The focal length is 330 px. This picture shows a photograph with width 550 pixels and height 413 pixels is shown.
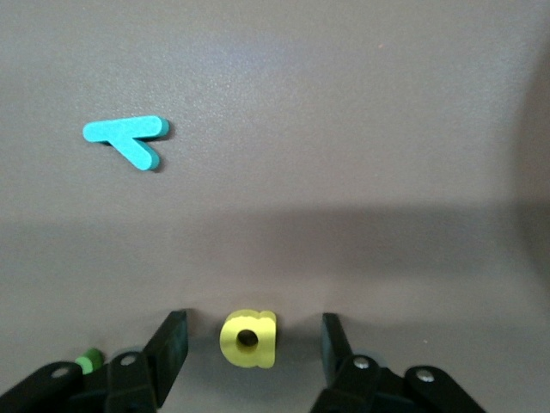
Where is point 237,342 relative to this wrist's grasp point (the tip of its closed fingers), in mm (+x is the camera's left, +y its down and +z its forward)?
(7, 1, -13)

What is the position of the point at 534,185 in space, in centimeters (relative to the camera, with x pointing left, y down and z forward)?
(-10.8, -0.9, 13.8)

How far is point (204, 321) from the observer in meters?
0.15

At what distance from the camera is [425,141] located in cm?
13.9

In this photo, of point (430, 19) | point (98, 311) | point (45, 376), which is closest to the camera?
point (45, 376)

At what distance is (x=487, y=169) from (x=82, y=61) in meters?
0.18

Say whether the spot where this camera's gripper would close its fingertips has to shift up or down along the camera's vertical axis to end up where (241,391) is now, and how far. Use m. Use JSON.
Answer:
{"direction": "down", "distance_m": 0.028}

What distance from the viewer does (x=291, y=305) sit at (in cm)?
15.1

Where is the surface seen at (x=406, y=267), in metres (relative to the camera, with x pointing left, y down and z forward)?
(-0.057, 0.026, 0.146)

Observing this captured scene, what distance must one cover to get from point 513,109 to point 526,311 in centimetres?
8.7

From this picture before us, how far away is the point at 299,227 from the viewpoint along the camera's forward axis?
0.483ft

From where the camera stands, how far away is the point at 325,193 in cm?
14.5

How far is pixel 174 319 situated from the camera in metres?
0.15

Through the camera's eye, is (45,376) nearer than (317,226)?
Yes

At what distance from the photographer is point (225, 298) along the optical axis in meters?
0.15

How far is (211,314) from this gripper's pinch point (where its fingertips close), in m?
0.02

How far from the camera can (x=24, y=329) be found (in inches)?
6.40

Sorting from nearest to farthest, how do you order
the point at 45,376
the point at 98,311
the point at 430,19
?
1. the point at 45,376
2. the point at 430,19
3. the point at 98,311

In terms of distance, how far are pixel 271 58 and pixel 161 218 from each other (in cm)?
8.5

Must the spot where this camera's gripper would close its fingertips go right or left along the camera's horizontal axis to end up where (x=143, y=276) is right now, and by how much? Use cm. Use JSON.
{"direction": "left", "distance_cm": 5.2}

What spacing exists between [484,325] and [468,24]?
12.8cm

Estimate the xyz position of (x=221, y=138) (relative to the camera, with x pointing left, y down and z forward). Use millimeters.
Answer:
(24, -30, 145)

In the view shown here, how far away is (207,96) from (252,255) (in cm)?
7.3

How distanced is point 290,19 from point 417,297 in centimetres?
13.2

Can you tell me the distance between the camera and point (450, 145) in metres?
0.14

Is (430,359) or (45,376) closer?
(45,376)
